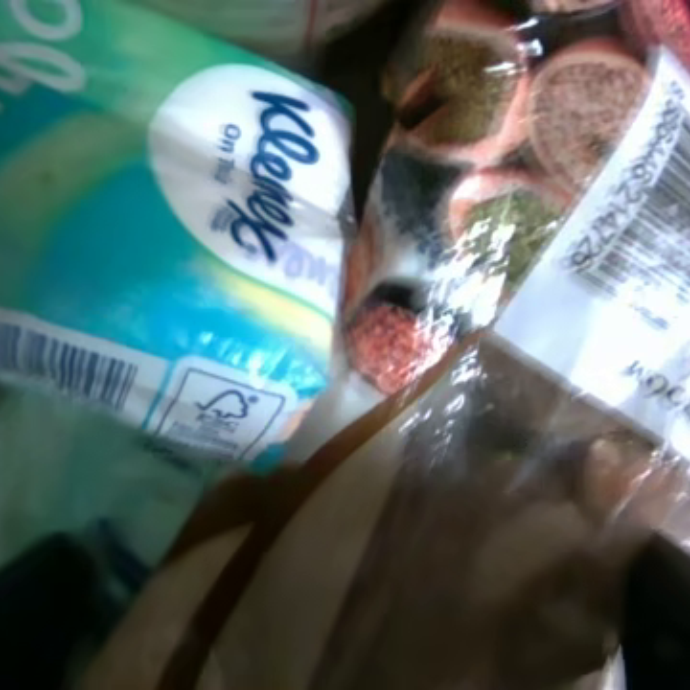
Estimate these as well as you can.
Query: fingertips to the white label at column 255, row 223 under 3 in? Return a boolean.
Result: true
